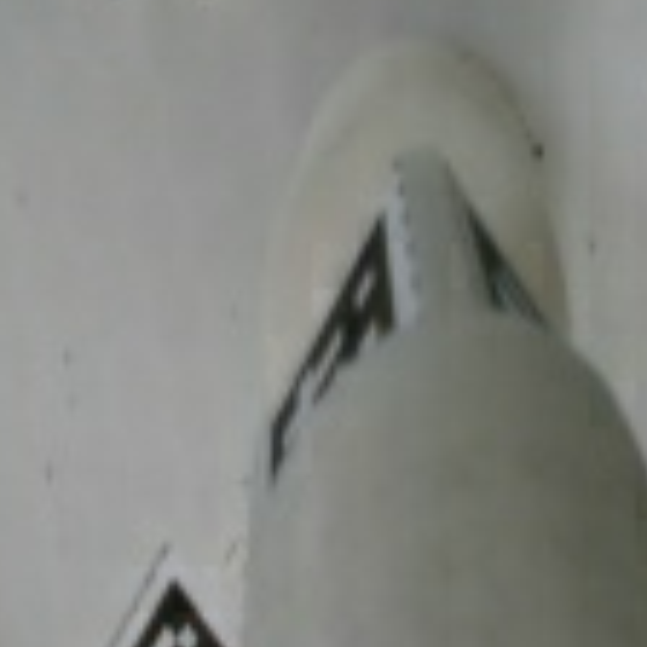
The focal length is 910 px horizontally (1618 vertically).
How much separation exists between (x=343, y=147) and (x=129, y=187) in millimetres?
36

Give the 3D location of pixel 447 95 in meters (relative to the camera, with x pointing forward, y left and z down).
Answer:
(0.140, -0.019, -0.020)

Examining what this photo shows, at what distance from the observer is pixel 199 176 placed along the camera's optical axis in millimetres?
151

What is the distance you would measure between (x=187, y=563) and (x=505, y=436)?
0.102 metres

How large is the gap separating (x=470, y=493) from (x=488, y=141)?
7.8cm

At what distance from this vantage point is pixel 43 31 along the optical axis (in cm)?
15.0

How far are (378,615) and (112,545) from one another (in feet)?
0.359

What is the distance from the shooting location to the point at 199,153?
15.0 centimetres

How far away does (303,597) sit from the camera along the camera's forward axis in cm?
7.1

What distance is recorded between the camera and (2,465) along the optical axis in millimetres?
163

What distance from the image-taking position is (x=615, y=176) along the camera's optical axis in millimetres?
143

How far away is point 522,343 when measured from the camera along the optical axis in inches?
3.11

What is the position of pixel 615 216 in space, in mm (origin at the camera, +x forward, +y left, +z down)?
(144, -47, -10)

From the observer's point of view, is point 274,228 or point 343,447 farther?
point 274,228

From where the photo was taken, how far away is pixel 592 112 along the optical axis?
142mm

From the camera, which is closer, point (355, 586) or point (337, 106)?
point (355, 586)

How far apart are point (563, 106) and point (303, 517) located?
8.2 cm

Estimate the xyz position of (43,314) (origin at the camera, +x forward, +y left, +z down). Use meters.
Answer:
(0.158, 0.046, -0.001)

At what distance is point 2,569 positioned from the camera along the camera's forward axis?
0.546 ft
